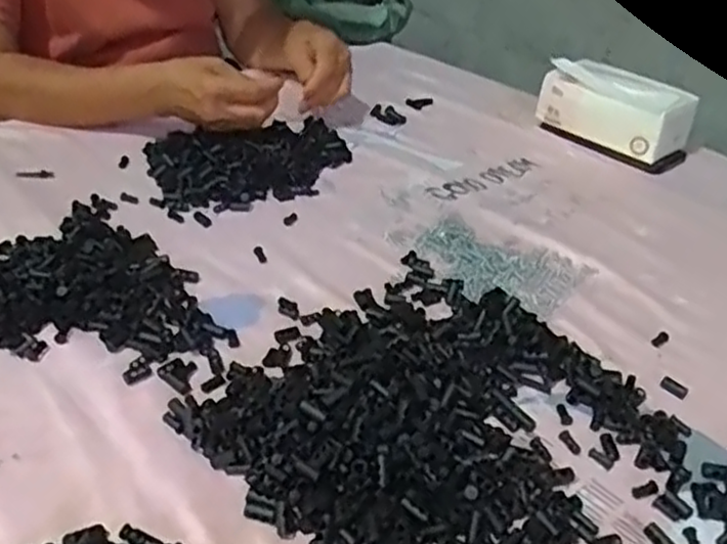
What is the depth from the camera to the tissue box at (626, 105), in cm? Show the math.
Edges: (541, 85), (689, 135)
Actual size across the view ≈ 19.0 cm
Size in the image = √((689 - 541)² + (135 - 85)²) = 156 px
Focal length ≈ 740 px
Depth = focal length · actual size / size in the image = 740 · 19.0 / 156 = 90.1 cm
